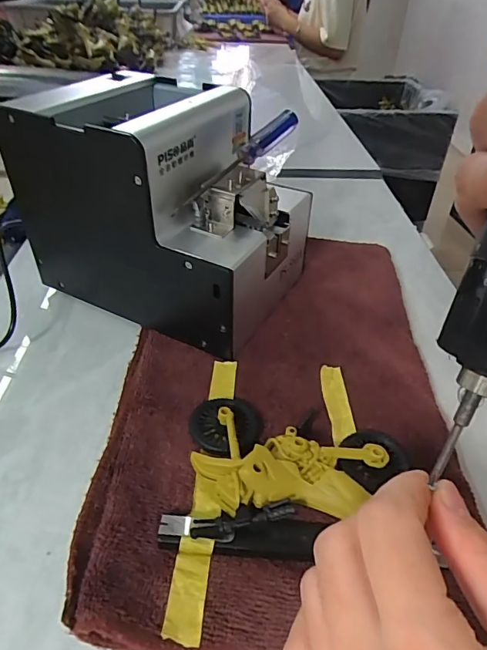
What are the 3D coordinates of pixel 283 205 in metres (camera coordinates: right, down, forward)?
(0.032, -0.094, 0.349)

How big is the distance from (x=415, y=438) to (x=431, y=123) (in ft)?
3.91

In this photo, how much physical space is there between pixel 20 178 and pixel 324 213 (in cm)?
30.1

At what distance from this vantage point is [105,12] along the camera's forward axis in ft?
3.20

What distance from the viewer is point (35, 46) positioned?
2.864 ft

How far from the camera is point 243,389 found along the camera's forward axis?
28.6cm

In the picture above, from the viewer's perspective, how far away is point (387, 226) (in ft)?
1.55

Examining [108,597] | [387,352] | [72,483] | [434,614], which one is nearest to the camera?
[434,614]

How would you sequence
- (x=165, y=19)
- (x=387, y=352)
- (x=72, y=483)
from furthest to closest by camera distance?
(x=165, y=19), (x=387, y=352), (x=72, y=483)

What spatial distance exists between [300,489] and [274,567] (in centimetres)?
3.7

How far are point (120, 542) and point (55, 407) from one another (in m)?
0.11

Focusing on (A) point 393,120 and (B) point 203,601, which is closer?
(B) point 203,601

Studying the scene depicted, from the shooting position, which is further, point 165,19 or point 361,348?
point 165,19

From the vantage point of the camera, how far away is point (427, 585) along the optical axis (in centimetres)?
11.4

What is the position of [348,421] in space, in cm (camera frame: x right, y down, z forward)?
(6.4, 5.8, 27.1)

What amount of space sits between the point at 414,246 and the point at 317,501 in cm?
31.0

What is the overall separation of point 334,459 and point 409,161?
1220mm

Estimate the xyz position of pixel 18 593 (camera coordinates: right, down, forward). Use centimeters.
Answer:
(-10.2, 12.2, 20.3)

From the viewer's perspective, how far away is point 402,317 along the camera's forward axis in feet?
1.11

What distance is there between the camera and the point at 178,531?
209mm

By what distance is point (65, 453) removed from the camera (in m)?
0.26

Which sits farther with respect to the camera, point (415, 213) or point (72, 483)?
point (415, 213)

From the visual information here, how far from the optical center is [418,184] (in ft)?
4.30
